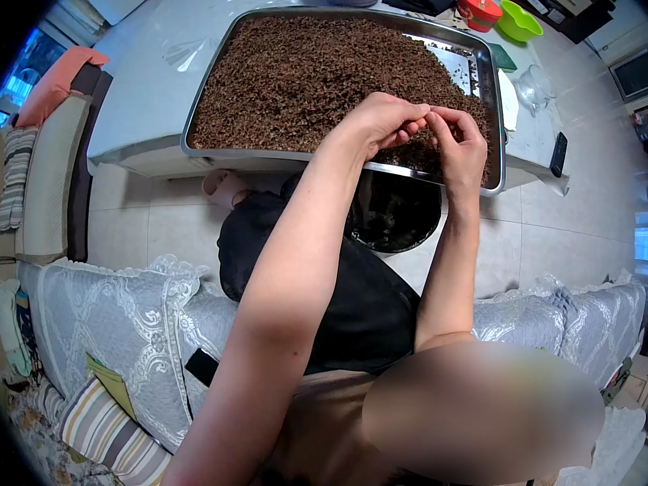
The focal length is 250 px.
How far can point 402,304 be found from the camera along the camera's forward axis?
1.201 ft

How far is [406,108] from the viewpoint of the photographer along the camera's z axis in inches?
10.10

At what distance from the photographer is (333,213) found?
0.248 meters

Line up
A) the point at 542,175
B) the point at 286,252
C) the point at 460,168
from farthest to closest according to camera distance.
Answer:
the point at 542,175 > the point at 460,168 > the point at 286,252

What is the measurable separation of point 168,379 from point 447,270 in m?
0.682

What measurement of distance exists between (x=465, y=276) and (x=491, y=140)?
28.9 centimetres

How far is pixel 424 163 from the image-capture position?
0.375 meters

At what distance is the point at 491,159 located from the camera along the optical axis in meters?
0.374

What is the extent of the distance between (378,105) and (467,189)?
0.485 ft

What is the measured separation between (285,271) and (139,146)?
0.523m

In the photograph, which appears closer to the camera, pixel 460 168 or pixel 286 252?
pixel 286 252

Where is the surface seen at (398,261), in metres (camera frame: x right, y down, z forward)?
(0.263, 0.066, 0.860)

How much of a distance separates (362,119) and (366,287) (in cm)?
21.1

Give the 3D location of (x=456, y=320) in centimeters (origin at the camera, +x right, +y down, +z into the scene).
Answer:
(19.3, 11.4, 31.6)

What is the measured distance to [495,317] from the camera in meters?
0.496

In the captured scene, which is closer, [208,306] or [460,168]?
[460,168]

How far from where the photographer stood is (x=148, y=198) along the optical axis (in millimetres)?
836

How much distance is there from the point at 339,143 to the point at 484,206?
0.872m

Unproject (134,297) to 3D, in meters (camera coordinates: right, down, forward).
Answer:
(-0.464, 0.127, 0.466)

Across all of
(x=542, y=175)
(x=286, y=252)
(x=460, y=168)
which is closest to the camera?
(x=286, y=252)

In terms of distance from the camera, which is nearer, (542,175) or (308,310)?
(308,310)

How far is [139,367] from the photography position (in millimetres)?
442

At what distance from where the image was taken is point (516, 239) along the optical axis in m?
0.837
